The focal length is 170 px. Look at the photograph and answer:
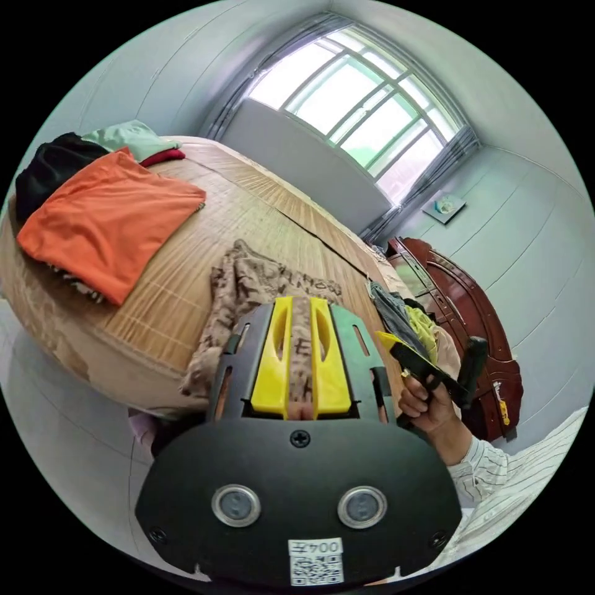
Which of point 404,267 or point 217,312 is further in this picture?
point 404,267

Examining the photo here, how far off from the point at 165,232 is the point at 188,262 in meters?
0.092

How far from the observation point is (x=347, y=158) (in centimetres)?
200.1

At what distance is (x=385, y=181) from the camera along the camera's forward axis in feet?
7.536

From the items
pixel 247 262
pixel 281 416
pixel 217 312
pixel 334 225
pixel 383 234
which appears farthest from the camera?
pixel 383 234

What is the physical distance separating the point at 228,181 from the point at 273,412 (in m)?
1.032

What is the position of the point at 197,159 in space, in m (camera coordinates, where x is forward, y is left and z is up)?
(0.708, 0.592, 0.835)

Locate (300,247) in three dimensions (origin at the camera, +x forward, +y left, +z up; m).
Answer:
(0.756, -0.006, 0.246)

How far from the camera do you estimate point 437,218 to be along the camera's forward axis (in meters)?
1.933

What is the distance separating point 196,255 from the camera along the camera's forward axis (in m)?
0.359

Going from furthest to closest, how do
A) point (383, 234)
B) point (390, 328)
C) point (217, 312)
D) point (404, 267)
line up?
point (383, 234), point (404, 267), point (390, 328), point (217, 312)

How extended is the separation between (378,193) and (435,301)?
6.415ft

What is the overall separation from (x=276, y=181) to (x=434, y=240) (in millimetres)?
2224

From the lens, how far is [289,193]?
1.368 meters

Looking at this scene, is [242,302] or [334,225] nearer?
[242,302]

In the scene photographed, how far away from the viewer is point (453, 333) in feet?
3.936

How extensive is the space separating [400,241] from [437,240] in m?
0.577

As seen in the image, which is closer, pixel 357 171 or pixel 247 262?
pixel 247 262

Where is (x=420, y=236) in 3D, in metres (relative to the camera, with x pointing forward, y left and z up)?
(2.190, -1.859, 1.018)

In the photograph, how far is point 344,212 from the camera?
8.384ft

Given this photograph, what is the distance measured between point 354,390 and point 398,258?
254.2cm

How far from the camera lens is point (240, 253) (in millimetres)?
388

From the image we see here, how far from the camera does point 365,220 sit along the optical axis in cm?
266.2
